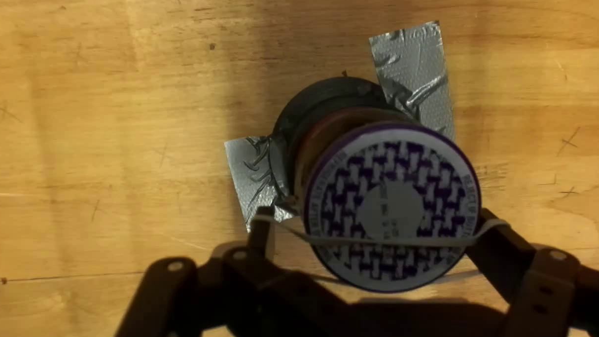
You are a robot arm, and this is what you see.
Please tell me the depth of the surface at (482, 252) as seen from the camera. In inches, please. approx. 5.7 inches
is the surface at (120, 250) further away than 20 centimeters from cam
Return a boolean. true
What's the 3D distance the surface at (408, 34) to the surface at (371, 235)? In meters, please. approx. 0.171 meters
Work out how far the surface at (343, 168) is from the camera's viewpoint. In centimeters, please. approx. 12.8 centimeters
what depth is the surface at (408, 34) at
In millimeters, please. approx. 249 millimeters
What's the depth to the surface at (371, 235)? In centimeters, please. approx. 13.3 centimeters
